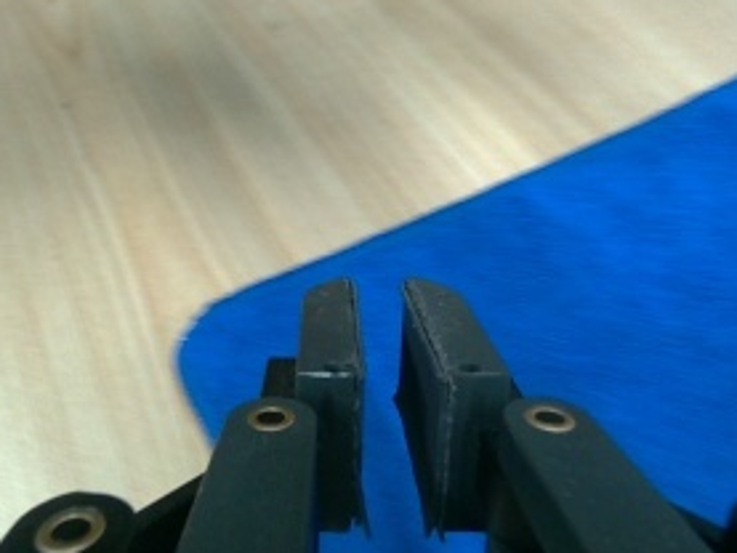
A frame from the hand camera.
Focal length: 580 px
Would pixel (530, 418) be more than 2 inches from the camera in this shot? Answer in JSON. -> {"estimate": true}
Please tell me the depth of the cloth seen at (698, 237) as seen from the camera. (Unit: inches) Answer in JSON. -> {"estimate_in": 6.4}
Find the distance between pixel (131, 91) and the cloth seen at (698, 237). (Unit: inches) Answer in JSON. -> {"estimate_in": 7.3}
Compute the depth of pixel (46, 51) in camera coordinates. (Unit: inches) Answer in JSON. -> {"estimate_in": 8.4}
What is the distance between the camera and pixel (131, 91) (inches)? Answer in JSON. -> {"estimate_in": 7.9}
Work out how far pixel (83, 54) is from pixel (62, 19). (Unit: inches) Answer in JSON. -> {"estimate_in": 1.1}
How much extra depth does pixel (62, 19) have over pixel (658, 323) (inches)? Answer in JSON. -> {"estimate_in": 3.0}
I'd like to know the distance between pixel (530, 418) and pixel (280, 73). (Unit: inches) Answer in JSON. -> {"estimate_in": 6.6}
